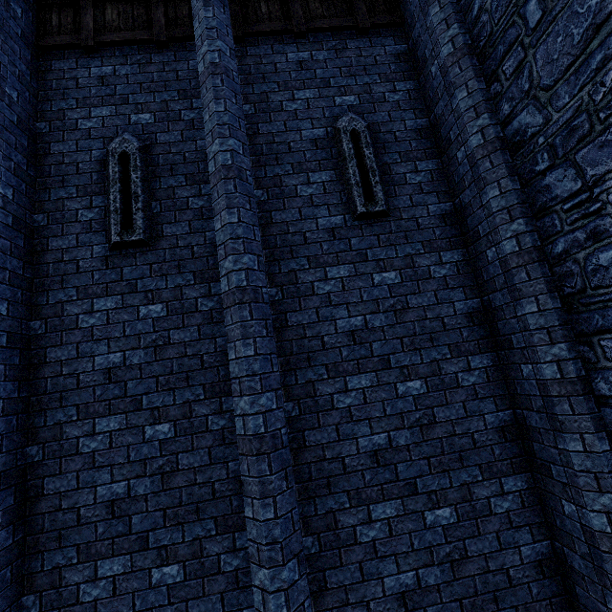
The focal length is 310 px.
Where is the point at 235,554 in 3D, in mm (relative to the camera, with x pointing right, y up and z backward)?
(-792, -2797, -3449)

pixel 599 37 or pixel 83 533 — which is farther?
pixel 83 533

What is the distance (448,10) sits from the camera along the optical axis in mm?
4348

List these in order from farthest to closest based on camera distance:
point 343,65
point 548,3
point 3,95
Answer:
point 343,65 → point 3,95 → point 548,3

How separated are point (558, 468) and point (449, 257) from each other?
279 centimetres

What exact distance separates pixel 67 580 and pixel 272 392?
10.1 feet

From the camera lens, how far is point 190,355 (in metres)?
3.90

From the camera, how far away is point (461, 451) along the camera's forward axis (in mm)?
3814

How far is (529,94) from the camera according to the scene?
3490mm

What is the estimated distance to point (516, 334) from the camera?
3744 mm

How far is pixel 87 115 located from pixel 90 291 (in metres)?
2.76

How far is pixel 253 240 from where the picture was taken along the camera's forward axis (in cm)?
351

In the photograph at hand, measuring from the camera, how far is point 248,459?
297 centimetres

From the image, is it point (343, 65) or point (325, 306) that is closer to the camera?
point (325, 306)

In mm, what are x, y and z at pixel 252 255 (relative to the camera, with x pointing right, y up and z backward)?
(-596, 563, -3434)

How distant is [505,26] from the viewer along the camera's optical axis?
3.67 m

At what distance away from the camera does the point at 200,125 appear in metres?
4.65

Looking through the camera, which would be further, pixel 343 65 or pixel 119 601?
pixel 343 65

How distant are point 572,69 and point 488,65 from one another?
1347 millimetres

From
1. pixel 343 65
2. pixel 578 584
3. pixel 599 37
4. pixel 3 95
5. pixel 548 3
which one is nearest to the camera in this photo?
pixel 599 37

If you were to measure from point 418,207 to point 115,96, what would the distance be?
4913 millimetres

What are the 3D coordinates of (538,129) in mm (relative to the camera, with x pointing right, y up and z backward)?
(2614, 1981, -3436)

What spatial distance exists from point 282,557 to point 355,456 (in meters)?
1.35
